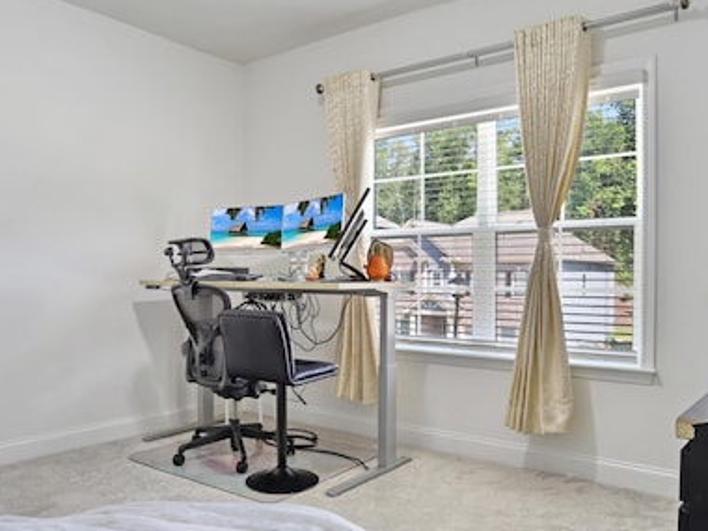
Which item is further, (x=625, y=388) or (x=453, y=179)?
(x=453, y=179)

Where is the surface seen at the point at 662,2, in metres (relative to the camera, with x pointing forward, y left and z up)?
(2.84, -1.42, 1.21)

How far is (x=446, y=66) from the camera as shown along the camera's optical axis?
357 centimetres

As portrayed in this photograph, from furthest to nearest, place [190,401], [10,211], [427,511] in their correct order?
1. [190,401]
2. [10,211]
3. [427,511]

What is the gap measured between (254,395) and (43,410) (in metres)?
1.24

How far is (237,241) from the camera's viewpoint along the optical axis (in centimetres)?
399

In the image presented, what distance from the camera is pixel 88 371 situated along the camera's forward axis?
12.1ft

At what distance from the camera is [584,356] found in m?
3.09

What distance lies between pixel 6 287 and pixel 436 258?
2.41 meters

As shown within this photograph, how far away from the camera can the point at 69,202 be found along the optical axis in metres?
3.63

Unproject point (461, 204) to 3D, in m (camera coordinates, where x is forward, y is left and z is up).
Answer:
(3.59, -0.63, 0.36)

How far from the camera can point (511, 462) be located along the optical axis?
3.23m

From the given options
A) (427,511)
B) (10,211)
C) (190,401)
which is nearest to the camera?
(427,511)

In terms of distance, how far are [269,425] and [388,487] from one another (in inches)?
57.2

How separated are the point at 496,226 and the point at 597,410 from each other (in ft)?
3.65

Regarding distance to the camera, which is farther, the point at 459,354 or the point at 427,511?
the point at 459,354

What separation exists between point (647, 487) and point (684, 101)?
5.90ft

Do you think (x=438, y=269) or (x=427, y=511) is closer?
(x=427, y=511)

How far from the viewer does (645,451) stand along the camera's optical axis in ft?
9.39

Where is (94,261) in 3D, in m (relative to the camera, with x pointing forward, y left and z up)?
(3.75, 1.57, 0.02)

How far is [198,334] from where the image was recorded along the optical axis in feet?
11.0

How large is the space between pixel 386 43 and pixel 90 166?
1952 millimetres

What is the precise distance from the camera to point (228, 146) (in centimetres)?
455
